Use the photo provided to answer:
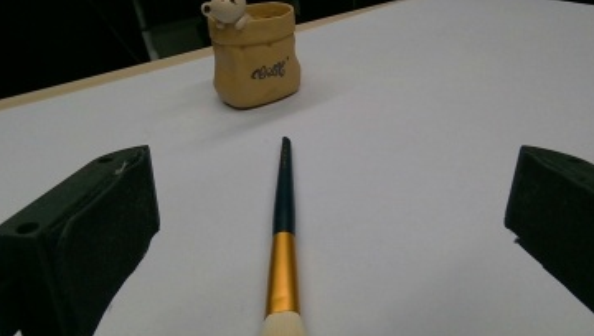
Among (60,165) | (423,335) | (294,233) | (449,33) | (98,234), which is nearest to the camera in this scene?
(98,234)

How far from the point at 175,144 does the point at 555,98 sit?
1.073 feet

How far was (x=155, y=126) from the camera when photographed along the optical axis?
12.66 inches

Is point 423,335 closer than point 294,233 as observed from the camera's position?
Yes

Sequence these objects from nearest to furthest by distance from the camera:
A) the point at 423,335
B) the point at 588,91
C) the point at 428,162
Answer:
the point at 423,335 < the point at 428,162 < the point at 588,91

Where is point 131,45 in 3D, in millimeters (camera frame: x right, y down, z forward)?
(-777, -578, 1681)

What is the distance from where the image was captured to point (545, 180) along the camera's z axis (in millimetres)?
80

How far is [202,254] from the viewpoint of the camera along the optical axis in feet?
0.655

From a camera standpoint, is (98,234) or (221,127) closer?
(98,234)

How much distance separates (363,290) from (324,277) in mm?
20

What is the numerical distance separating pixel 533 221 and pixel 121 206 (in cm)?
9.5

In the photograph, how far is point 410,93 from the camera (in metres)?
0.333

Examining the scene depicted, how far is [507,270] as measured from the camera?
0.569 feet

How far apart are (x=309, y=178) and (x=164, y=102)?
198 millimetres

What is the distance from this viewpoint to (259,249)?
0.199 m

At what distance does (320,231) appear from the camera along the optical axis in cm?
20.5

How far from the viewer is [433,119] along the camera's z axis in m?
0.292

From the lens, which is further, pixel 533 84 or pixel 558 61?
pixel 558 61

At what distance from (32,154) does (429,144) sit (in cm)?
32.1

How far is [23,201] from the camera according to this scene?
0.251 metres

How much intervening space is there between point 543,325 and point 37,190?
0.315 m

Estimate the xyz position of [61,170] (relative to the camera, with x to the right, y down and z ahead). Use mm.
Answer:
(-180, 2, 278)

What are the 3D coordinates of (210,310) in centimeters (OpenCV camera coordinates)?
(-4.1, 6.7, 17.2)
